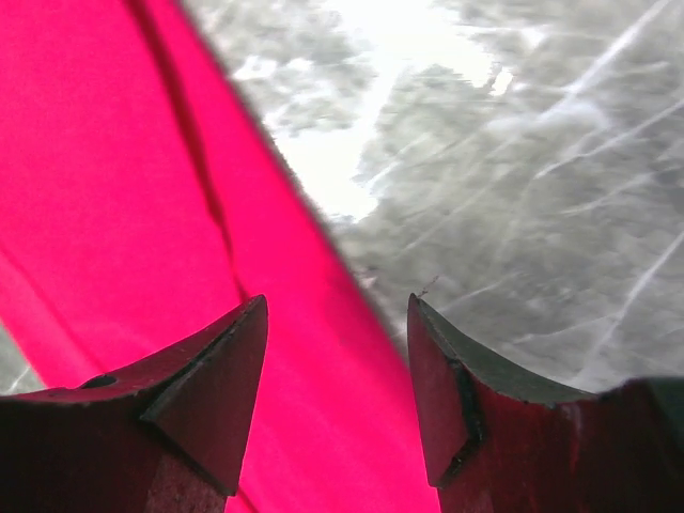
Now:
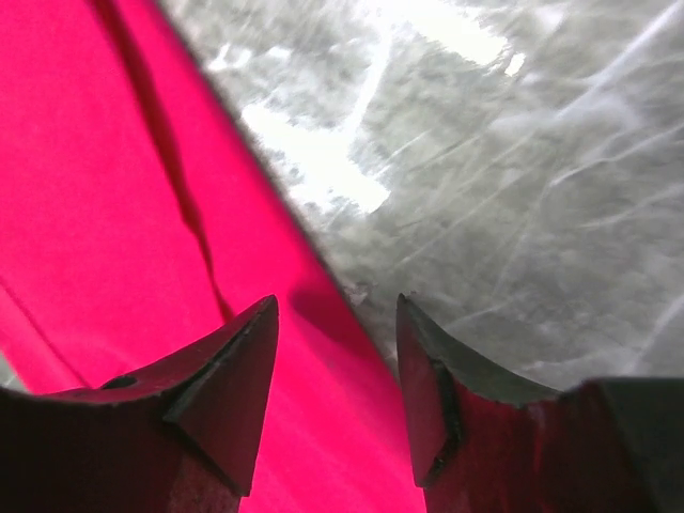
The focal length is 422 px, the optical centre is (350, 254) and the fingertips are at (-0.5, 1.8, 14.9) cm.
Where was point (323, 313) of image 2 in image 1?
[335, 295]
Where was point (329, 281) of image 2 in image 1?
[341, 266]
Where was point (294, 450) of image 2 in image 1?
[304, 427]
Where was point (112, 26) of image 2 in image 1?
[148, 38]
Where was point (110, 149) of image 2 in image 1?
[140, 148]
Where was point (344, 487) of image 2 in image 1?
[354, 464]
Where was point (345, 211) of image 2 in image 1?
[357, 203]
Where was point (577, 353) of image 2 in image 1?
[562, 325]
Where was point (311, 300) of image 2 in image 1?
[324, 283]
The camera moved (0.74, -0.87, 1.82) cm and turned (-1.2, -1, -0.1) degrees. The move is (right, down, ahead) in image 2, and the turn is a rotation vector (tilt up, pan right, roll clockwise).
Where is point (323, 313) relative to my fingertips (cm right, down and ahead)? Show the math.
Same point in image 1: (335, 295)
Lens distortion: small
Without the rotation = (335, 295) rotated by (1.2, 1, 0.1) degrees = (342, 286)
Disparity in y = 286 - 313 = -27 px
Pixels from centre = 286 - 254 = 32 px
Depth = (focal length × move down - pixels from centre × move ahead) / disparity = (422 × (-0.87) - 32 × 1.82) / (-27) = (-367.14 - 58.24) / (-27) = -425.38 / (-27) = 15.8 cm
Right of the camera = (x - centre x) × depth / focal length = (323 - 350) × 15.8 / 422 = -1.0 cm
Down from the camera = (y - centre y) × depth / focal length = (313 - 254) × 15.8 / 422 = 2.2 cm
From the fingertips = (right, down, depth) - fingertips = (-1.0, 2.2, 15.8) - (-0.5, 1.8, 14.9) = (-0.5, 0.4, 0.9) cm
Between the fingers? yes
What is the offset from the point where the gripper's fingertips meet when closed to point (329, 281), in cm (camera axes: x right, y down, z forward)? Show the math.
Same point in image 1: (341, 266)
Lens distortion: small
Without the rotation = (341, 266) rotated by (1.2, 1, 0.1) degrees = (348, 257)
Disparity in y = 257 - 281 = -24 px
Pixels from centre = 257 - 254 = 3 px
Depth = (focal length × move down - pixels from centre × move ahead) / disparity = (422 × (-0.87) - 3 × 1.82) / (-24) = (-367.14 - 5.46) / (-24) = -372.6 / (-24) = 15.5 cm
Right of the camera = (x - centre x) × depth / focal length = (329 - 350) × 15.5 / 422 = -0.8 cm
Down from the camera = (y - centre y) × depth / focal length = (281 - 254) × 15.5 / 422 = 1.0 cm
From the fingertips = (right, down, depth) - fingertips = (-0.8, 1.0, 15.5) - (-0.5, 1.8, 14.9) = (-0.3, -0.8, 0.6) cm
Between the fingers? maybe
